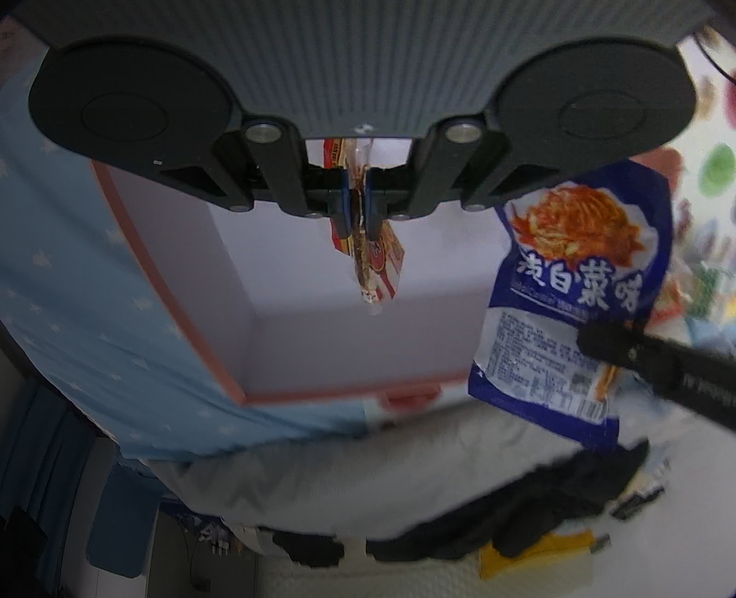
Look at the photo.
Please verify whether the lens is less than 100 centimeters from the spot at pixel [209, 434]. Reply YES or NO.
YES
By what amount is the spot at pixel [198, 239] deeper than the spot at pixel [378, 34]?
22.6 centimeters
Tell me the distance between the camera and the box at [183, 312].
22.6 centimeters
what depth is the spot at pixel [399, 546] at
68.1 centimeters
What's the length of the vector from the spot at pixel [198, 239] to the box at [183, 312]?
7.1 centimeters
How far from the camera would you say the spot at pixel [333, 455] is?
51.7 centimeters
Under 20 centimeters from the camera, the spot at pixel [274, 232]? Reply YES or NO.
NO
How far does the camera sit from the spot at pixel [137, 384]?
46.2 centimeters
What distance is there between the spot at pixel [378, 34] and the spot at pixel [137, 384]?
58.6 centimeters
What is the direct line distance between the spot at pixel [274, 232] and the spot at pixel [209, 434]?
44.9 centimeters
